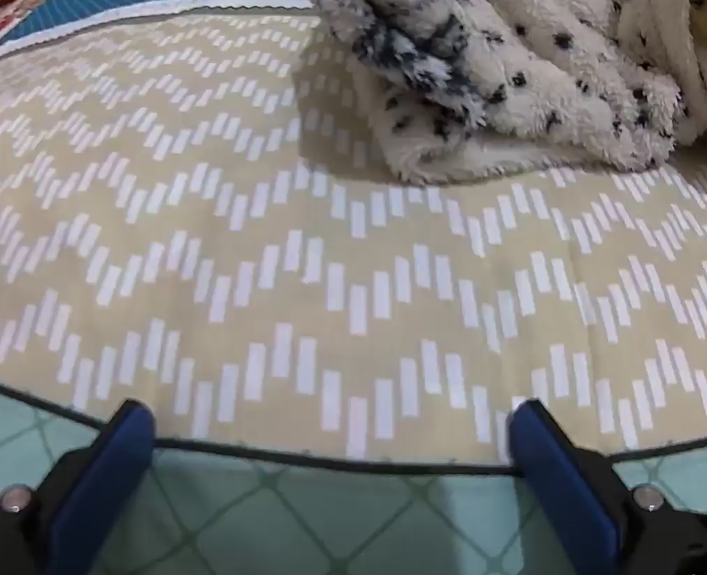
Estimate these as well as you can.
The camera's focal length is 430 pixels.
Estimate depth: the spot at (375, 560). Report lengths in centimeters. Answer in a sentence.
The camera is separated from the spot at (375, 560) by 8.6 cm.
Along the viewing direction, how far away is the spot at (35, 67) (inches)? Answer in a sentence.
In this image, the depth of the spot at (35, 67) is roughly 9.0 in.
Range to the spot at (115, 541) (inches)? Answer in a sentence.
The z-distance from the camera to the spot at (115, 541) is 3.3 in.
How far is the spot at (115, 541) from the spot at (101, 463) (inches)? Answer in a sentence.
The straight-line distance between the spot at (115, 541) and the spot at (101, 463) is 1.1 in.
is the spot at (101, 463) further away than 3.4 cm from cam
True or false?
true
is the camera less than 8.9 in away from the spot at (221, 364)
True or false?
true
